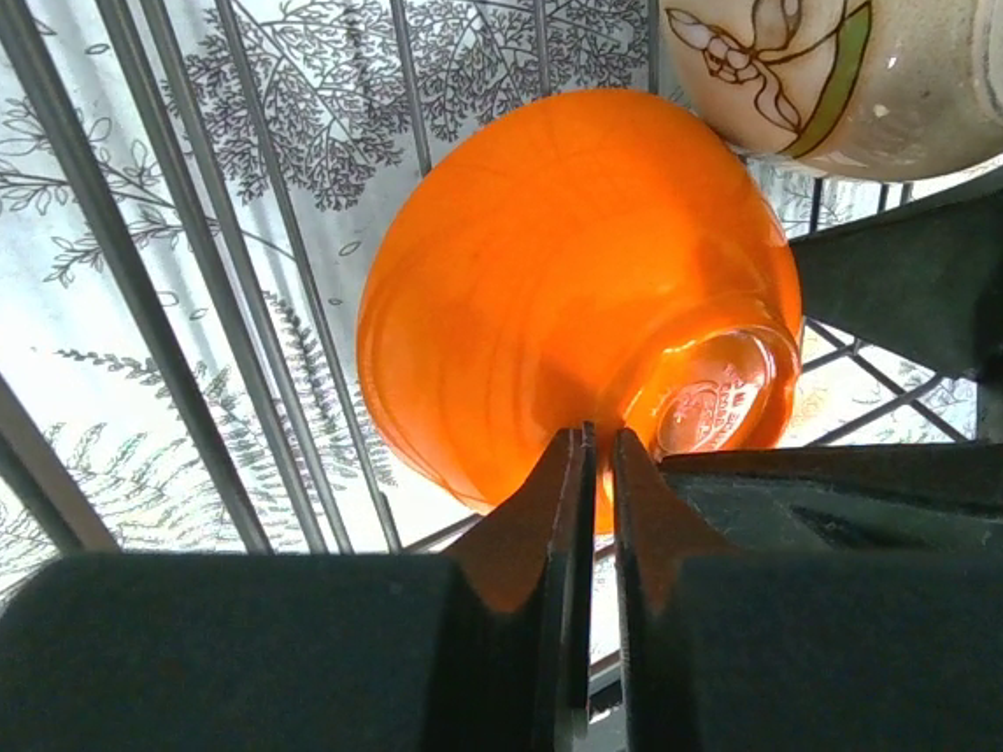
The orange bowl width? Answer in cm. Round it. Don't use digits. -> Ten centimetres.
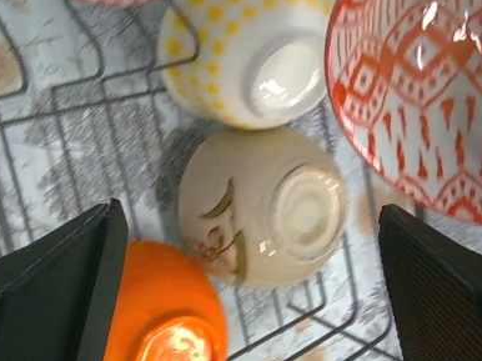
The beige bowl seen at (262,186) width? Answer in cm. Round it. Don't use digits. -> Ten centimetres.
